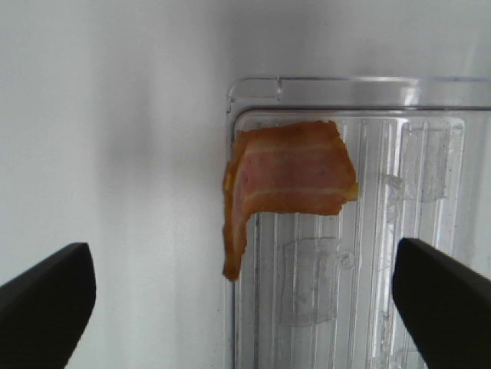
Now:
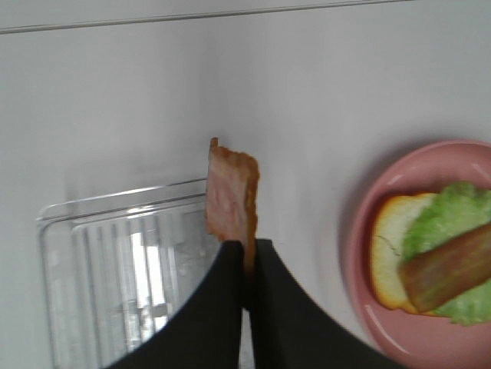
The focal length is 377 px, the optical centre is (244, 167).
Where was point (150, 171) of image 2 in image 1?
[370, 53]
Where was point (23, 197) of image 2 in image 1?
[172, 58]
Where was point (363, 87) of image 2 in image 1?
out of view
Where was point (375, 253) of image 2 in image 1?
out of view
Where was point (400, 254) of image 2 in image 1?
out of view
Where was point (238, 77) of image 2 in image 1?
out of view
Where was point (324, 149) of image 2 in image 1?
out of view
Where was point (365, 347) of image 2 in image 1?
on the gripper
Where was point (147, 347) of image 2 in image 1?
on the gripper
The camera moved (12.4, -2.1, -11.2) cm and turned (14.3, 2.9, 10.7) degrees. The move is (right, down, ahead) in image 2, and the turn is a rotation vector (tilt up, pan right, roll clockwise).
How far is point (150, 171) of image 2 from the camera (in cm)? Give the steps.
Same point in image 1: (370, 53)
Lens distortion: small
With the camera's turn undone = (370, 53) rotated by (-14.3, -2.9, -10.7) degrees = (330, 133)
Parallax in x = 330 - 150 = 180 px
Pixels from centre = 330 - 244 = 86 px
Depth = (focal length * move right - pixels from centre * move ahead) / parallax = (377 * 12.4 - 86 * (-11.2)) / 180 = (4674.8 - (-963.2)) / 180 = 5638 / 180 = 31.3 cm
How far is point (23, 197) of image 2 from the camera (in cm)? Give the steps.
Same point in image 1: (172, 58)
Lens distortion: small
With the camera's turn undone = (172, 58) rotated by (-14.3, -2.9, -10.7) degrees = (145, 170)
Parallax in x = 145 - 23 = 122 px
Pixels from centre = 145 - 244 = -99 px
Depth = (focal length * move right - pixels from centre * move ahead) / parallax = (377 * 12.4 - (-99) * (-11.2)) / 122 = (4674.8 - 1108.8) / 122 = 3566 / 122 = 29.2 cm
